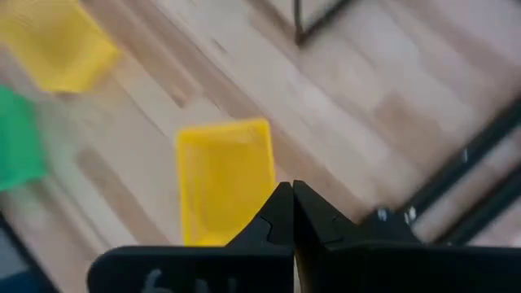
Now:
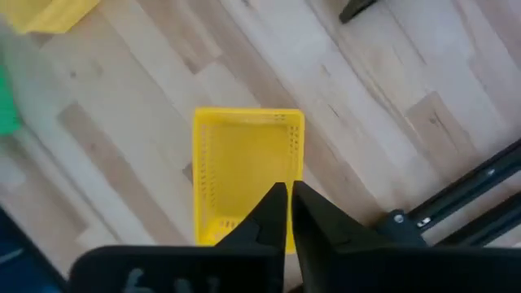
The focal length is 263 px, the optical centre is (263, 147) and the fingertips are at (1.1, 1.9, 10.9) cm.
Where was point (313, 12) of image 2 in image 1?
[277, 47]
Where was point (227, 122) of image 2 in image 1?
[209, 143]
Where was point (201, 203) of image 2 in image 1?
[189, 217]
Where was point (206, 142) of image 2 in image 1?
[191, 160]
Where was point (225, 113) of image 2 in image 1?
[205, 133]
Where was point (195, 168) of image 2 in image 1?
[182, 184]
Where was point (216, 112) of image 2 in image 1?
[197, 133]
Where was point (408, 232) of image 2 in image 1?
[395, 226]
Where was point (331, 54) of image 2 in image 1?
[296, 76]
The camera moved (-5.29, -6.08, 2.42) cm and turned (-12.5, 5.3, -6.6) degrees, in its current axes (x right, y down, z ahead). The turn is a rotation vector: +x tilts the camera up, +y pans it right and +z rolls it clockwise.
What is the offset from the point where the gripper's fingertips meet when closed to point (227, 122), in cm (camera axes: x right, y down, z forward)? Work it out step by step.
In image 1: (209, 143)
Lens distortion: small
With the camera's turn undone = (209, 143) rotated by (12.5, -5.3, 6.6) degrees = (185, 76)
Shift in y = 76 - 122 = -46 px
Pixels from centre = 76 - 147 = -71 px
Depth = (focal length · move down - pixels from centre · move ahead) / shift = (263 · (-6.08) - (-71) · 2.42) / (-46) = (-1599.04 - (-171.82)) / (-46) = -1427.22 / (-46) = 31.0 cm
Right of the camera = (x - centre x) · depth / focal length = (227 - 263) · 31.0 / 263 = -4.2 cm
Down from the camera = (y - centre y) · depth / focal length = (122 - 147) · 31.0 / 263 = -2.9 cm
From the fingertips = (right, down, depth) - fingertips = (-4.2, -2.9, 31.0) - (1.1, 1.9, 10.9) = (-5.3, -4.8, 20.1) cm
If I closed now, would that point be between the fingertips? no
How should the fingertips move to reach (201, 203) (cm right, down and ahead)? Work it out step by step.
In image 1: (189, 217)
Lens distortion: small
With the camera's turn undone = (189, 217) rotated by (12.5, -5.3, 6.6) degrees = (160, 149)
Shift in y = 149 - 203 = -54 px
Pixels from centre = 149 - 147 = 2 px
Depth = (focal length · move down - pixels from centre · move ahead) / shift = (263 · (-6.08) - 2 · 2.42) / (-54) = (-1599.04 - 4.84) / (-54) = -1603.88 / (-54) = 29.7 cm
Right of the camera = (x - centre x) · depth / focal length = (201 - 263) · 29.7 / 263 = -7.0 cm
Down from the camera = (y - centre y) · depth / focal length = (203 - 147) · 29.7 / 263 = 6.3 cm
From the fingertips = (right, down, depth) - fingertips = (-7.0, 6.3, 29.7) - (1.1, 1.9, 10.9) = (-8.1, 4.4, 18.8) cm
If I closed now, would that point be between the fingertips? no
